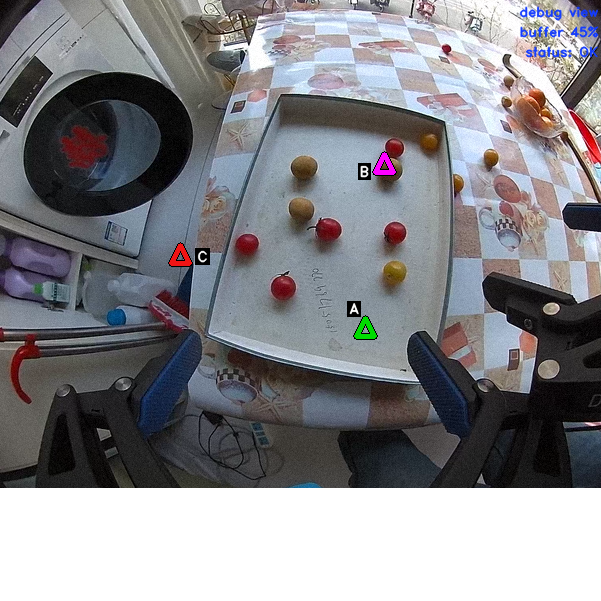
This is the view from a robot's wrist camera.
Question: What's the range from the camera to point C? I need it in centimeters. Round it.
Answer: 87 centimetres.

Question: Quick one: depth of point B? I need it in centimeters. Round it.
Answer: 24 centimetres.

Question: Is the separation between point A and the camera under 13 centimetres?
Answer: No.

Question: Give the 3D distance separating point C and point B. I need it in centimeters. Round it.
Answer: 84 centimetres.

